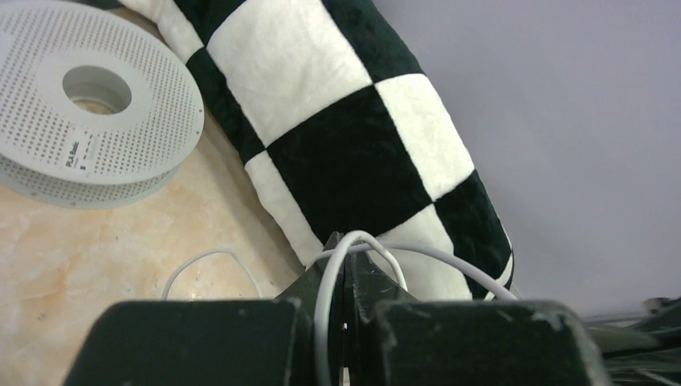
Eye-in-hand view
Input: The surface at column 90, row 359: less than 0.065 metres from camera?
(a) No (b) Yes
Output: b
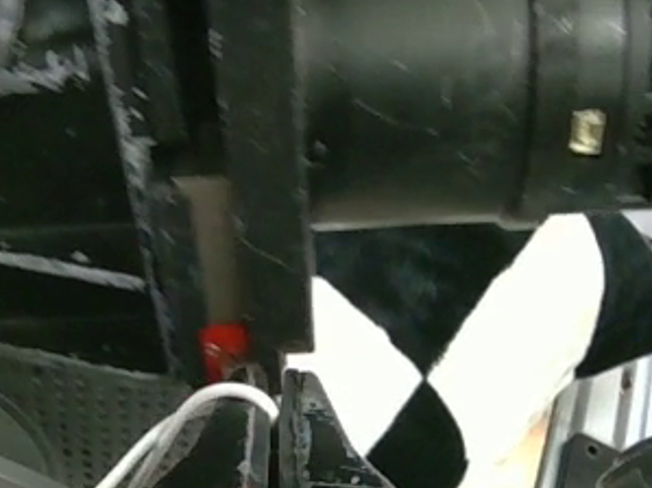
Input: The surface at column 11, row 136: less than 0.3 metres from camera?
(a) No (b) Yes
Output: b
